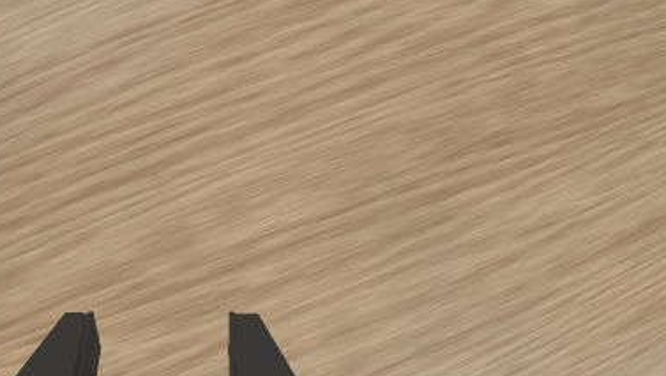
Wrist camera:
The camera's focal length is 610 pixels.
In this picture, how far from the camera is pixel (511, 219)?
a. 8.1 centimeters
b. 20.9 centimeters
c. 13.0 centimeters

b

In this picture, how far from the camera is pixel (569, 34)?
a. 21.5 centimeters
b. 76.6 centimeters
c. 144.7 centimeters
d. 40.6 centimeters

a

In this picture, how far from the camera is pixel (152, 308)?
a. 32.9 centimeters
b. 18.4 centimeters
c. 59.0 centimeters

b

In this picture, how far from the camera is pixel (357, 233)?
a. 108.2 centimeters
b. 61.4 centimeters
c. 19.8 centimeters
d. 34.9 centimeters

c

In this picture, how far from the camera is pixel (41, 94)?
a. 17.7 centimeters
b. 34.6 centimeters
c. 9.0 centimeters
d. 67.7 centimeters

a

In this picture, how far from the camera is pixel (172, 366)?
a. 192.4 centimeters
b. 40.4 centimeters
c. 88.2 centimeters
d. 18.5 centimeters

d

